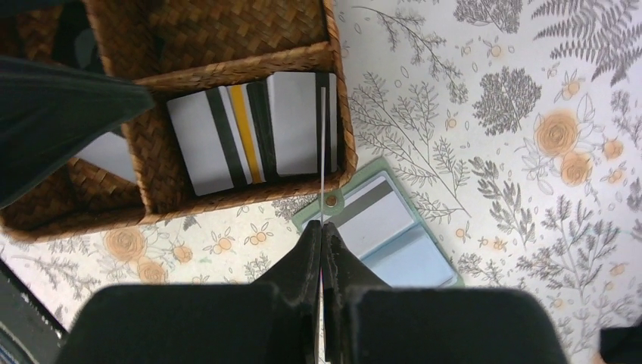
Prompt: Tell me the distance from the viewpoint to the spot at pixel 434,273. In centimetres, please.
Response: 32.6cm

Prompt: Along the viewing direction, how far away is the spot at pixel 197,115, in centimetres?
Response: 27.6cm

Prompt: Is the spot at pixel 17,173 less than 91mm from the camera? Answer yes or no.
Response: No

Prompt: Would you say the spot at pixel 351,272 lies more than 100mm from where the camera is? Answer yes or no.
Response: No

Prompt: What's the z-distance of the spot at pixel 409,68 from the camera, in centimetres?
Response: 28.9cm

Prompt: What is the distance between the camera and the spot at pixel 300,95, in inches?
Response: 10.9in

